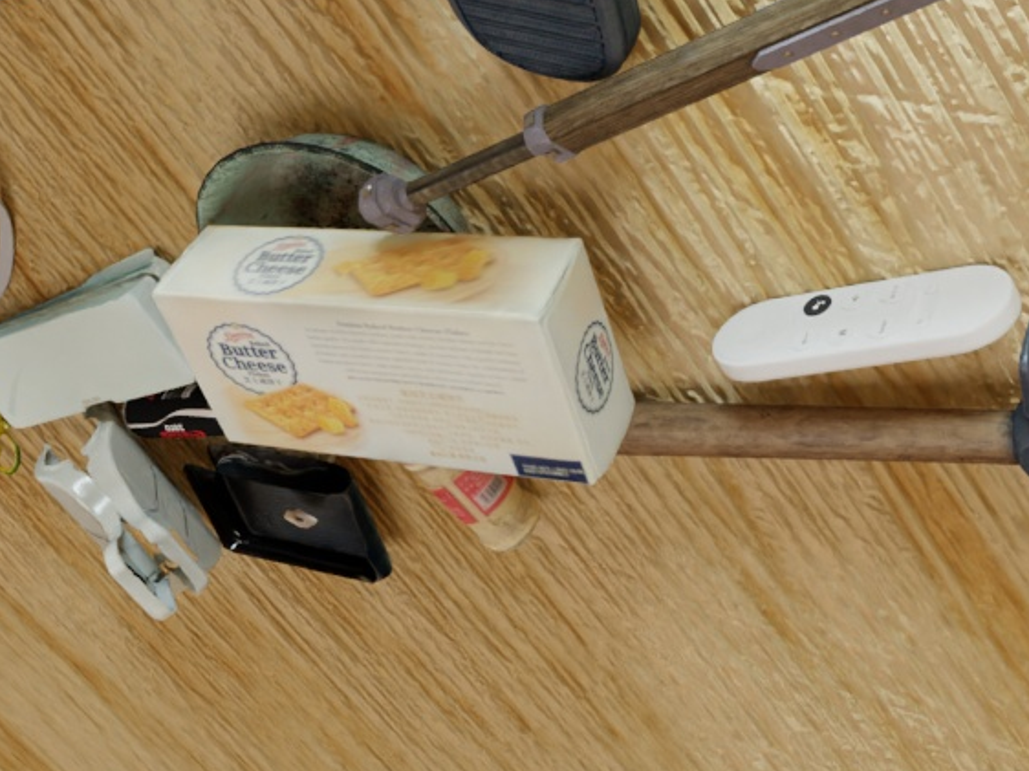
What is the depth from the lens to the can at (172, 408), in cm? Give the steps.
Edge pixels: (128, 429), (211, 407)
Real span across the line of sight ≈ 5.1 cm
Span in the image = √((211 − 128)² + (429 − 407)²) = 86 px
Focal length ≈ 1680 px
Distance = focal length × real span ÷ span in the image = 1680 × 5.1 ÷ 86 = 99.6 cm
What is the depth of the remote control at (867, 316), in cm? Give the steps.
Edge pixels: (711, 353), (1021, 300)
Real span across the line of sight ≈ 13.3 cm
Span in the image = √((1021 − 711)² + (353 − 300)²) = 314 px
Distance = focal length × real span ÷ span in the image = 1680 × 13.3 ÷ 314 = 71.2 cm
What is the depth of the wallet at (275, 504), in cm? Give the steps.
Edge pixels: (185, 467), (390, 573)
Real span across the line of sight ≈ 13.9 cm
Span in the image = √((390 − 185)² + (573 − 467)²) = 231 px
Distance = focal length × real span ÷ span in the image = 1680 × 13.9 ÷ 231 = 101.1 cm
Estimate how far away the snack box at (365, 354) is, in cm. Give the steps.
Edge pixels: (173, 339), (623, 360)
Real span across the line of sight ≈ 21.1 cm
Span in the image = √((623 − 173)² + (360 − 339)²) = 450 px
Distance = focal length × real span ÷ span in the image = 1680 × 21.1 ÷ 450 = 78.8 cm
